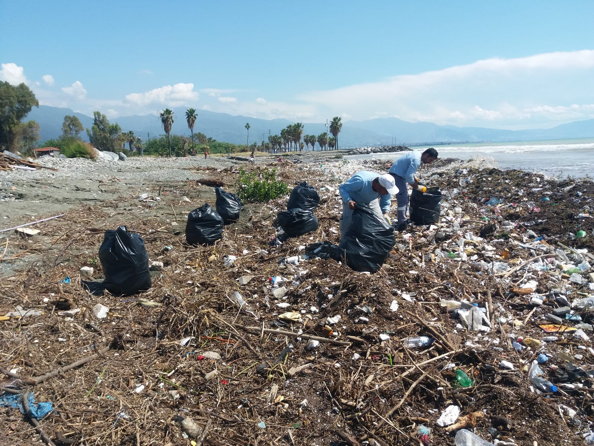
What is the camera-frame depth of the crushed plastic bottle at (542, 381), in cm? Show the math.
Opposite edges: (532, 362), (555, 392)
Actual size across the line of sight: about 26.5 cm
Size in the image = sqrt((555 - 532)^2 + (392 - 362)^2) = 38 px
Focal length: about 340 px
Depth = focal length * actual size / size in the image = 340 * 26.5 / 38 = 237.1 cm
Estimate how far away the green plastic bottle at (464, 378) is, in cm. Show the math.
Opposite edges: (456, 369), (469, 386)
Actual size across the line of sight: about 15.2 cm
Size in the image = sqrt((469 - 456)^2 + (386 - 369)^2) = 21 px
Depth = focal length * actual size / size in the image = 340 * 15.2 / 21 = 246.1 cm
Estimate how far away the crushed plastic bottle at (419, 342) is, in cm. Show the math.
Opposite edges: (402, 343), (434, 340)
Actual size across the line of sight: about 25.9 cm
Size in the image = sqrt((434 - 402)^2 + (343 - 340)^2) = 32 px
Depth = focal length * actual size / size in the image = 340 * 25.9 / 32 = 275.2 cm
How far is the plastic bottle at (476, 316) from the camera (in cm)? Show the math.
Opposite edges: (476, 306), (474, 330)
Actual size across the line of sight: about 21.8 cm
Size in the image = sqrt((476 - 474)^2 + (330 - 306)^2) = 24 px
Depth = focal length * actual size / size in the image = 340 * 21.8 / 24 = 308.8 cm
